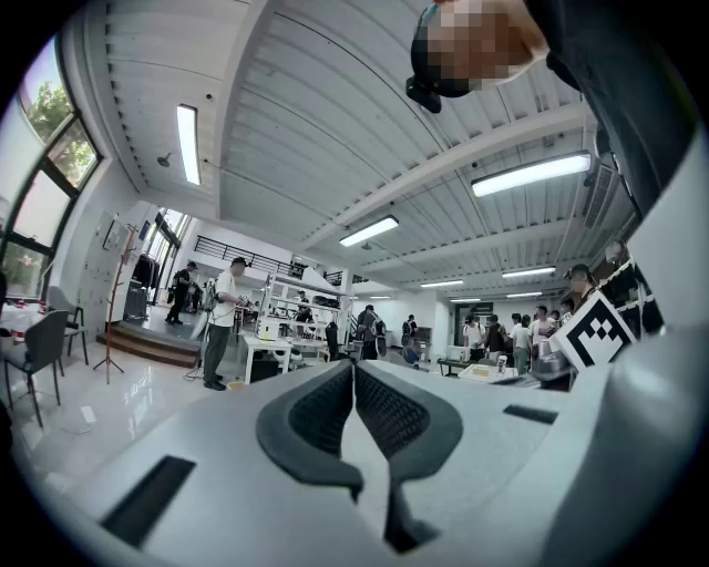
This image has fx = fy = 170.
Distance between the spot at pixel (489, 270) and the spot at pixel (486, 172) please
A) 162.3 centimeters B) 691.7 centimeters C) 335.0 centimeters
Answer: C
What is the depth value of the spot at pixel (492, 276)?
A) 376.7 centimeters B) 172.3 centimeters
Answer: A
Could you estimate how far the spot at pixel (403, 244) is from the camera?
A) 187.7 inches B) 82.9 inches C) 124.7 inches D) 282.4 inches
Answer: C
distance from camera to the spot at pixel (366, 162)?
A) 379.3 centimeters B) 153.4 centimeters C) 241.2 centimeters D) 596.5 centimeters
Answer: B
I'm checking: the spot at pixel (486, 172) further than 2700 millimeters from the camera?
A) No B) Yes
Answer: A
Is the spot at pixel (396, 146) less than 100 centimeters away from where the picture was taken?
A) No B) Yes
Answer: A
